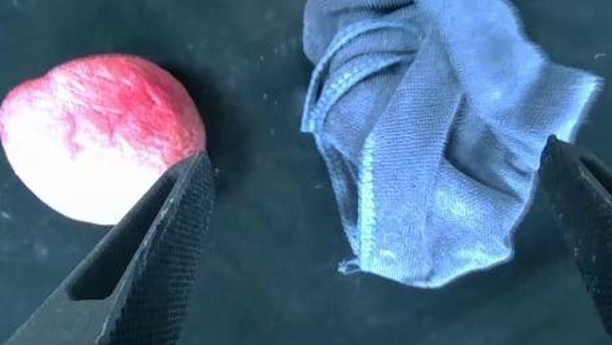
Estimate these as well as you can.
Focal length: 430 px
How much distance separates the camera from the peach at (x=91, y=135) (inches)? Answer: 5.9
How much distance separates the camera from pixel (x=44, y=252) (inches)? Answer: 9.1
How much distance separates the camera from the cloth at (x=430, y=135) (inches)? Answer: 6.0
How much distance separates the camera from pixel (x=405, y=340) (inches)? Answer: 9.6
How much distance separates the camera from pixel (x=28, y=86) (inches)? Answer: 6.1
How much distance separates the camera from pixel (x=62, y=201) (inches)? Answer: 6.4
